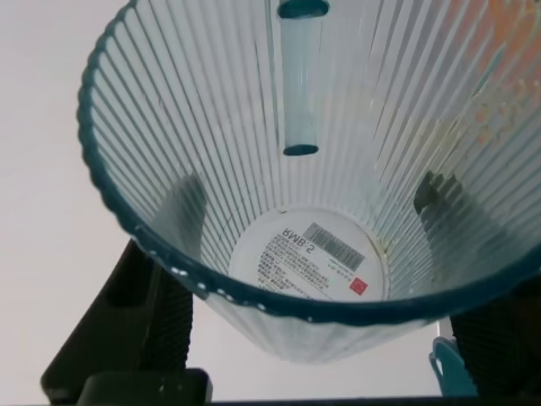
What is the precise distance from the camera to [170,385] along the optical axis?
6.1cm

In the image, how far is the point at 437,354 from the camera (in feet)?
1.443

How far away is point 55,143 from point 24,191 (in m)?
0.058

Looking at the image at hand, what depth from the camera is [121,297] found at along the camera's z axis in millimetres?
80

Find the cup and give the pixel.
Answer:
[346, 169]

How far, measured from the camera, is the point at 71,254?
15.04 inches

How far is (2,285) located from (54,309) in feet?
0.185

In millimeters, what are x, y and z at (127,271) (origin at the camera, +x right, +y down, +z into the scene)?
(-33, 16, 85)

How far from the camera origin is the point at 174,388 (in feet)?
0.198

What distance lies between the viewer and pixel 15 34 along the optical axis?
376mm

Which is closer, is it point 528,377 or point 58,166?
point 528,377

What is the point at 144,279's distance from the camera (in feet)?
0.276

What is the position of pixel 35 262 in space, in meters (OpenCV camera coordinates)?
(-0.242, 0.061, 0.381)

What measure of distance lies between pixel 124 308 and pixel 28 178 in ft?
1.223

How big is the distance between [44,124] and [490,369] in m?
0.423

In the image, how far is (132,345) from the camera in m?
0.070

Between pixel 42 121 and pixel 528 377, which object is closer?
pixel 528 377

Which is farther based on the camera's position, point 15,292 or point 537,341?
point 15,292
